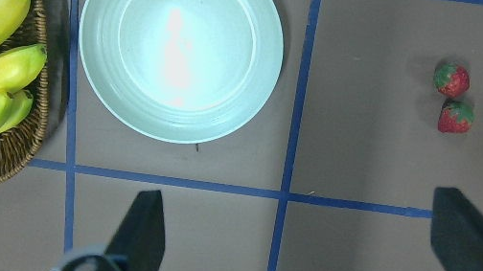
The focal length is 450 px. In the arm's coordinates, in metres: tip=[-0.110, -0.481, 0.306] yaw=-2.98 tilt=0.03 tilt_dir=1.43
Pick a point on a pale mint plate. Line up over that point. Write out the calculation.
Pale mint plate: pixel (181, 33)
Going straight down, the gripper lands at: (284, 59)
Offset right in the image ~ -0.103 m
Offset up in the image ~ 0.029 m
Image right, in the arm's axes = (cos(yaw), sin(yaw)) = (cos(-2.98), sin(-2.98)) = (-0.987, -0.161)
Image up, in the arm's axes = (-sin(yaw), cos(yaw)) = (0.161, -0.987)
Move = offset right * image right + offset up * image up = -0.103 * (-0.987, -0.161) + 0.029 * (0.161, -0.987) = (0.106, -0.012) m
New position = tip + move = (-0.110, -0.481) + (0.106, -0.012) = (-0.004, -0.493) m
Length of the move = sqrt(0.106**2 + (-0.012)**2) = 0.107 m
Lined up to begin with (within 0.02 m)? 0.107 >= 0.02, so no
